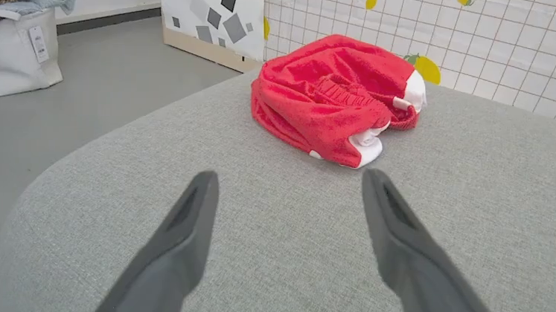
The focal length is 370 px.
Q1. depth from camera for the spot at pixel (70, 96)
A1. 1.054 m

Q2. From the viewpoint of this shot, is the spot at pixel (323, 270) under 0.5 m away?
A2. Yes

Q3. Depth order question: does the spot at pixel (296, 270) come after the spot at pixel (186, 78) going away from the camera?
A3. No

Q4. The spot at pixel (370, 130) and the spot at pixel (168, 56): which of them is farther from the lens?
A4. The spot at pixel (168, 56)

Q5. Could you estimate how far the spot at pixel (308, 114) is from the camera?
A5. 0.292 m

